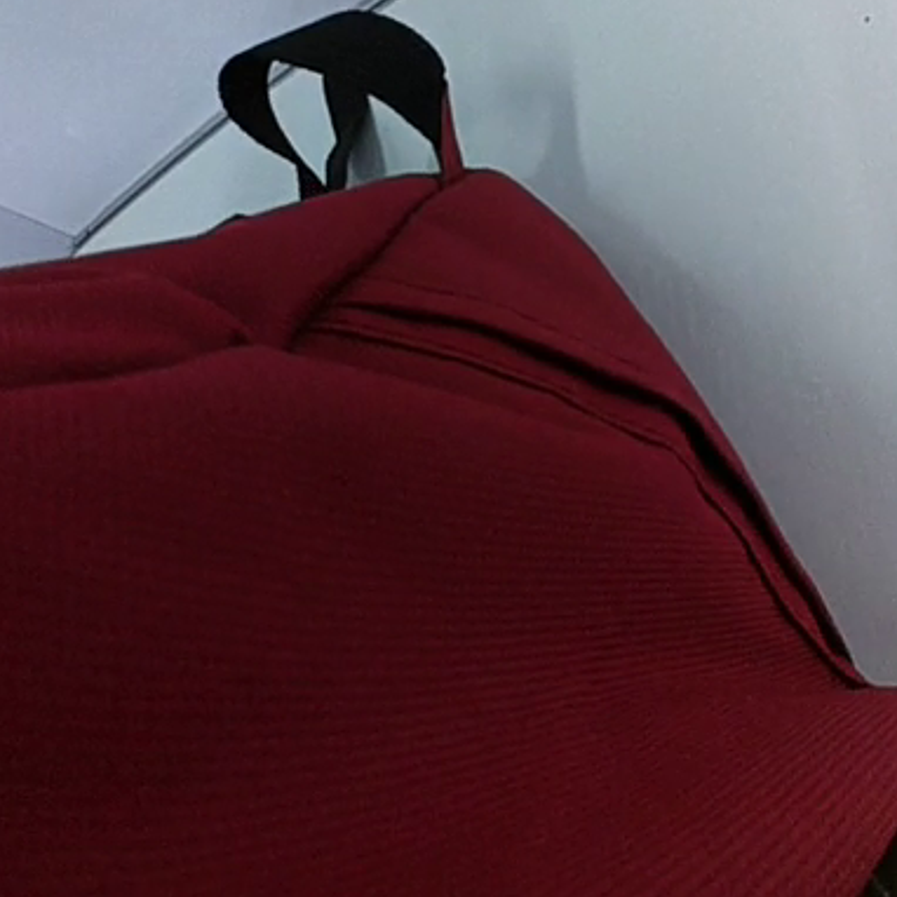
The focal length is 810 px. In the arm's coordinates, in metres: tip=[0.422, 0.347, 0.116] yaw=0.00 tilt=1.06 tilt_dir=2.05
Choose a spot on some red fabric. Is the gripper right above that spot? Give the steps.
Red fabric: at (306, 550)
Where the gripper would land: (517, 744)
Gap right in the image ≈ -0.007 m
Gap up in the image ≈ 0.022 m
Image right, in the arm's axes = (cos(yaw), sin(yaw)) = (cos(0.00), sin(0.00)) = (1.000, 0.000)
Image up, in the arm's axes = (-sin(yaw), cos(yaw)) = (0.000, 1.000)
Move = gap right · image right + gap up · image up = -0.007 · (1.000, 0.000) + 0.022 · (0.000, 1.000) = (-0.007, 0.022) m
Goal = tip + move = (0.422, 0.347) + (-0.007, 0.022) = (0.415, 0.369) m
Length of the move = √((-0.007)² + 0.022²) = 0.023 m
Lined up (within 0.02 m)? 0.023 ≥ 0.02, so no
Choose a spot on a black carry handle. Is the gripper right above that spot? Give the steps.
Black carry handle: at (367, 57)
Where the gripper would land: (517, 744)
Gap right in the image ≈ -0.059 m
Gap up in the image ≈ 0.160 m
Image right, in the arm's axes = (cos(yaw), sin(yaw)) = (cos(0.00), sin(0.00)) = (1.000, 0.000)
Image up, in the arm's axes = (-sin(yaw), cos(yaw)) = (0.000, 1.000)
Move = gap right · image right + gap up · image up = -0.059 · (1.000, 0.000) + 0.160 · (0.000, 1.000) = (-0.059, 0.160) m
Goal = tip + move = (0.422, 0.347) + (-0.059, 0.160) = (0.363, 0.507) m
Length of the move = √((-0.059)² + 0.160²) = 0.171 m
Lined up (within 0.02 m)? 0.171 ≥ 0.02, so no
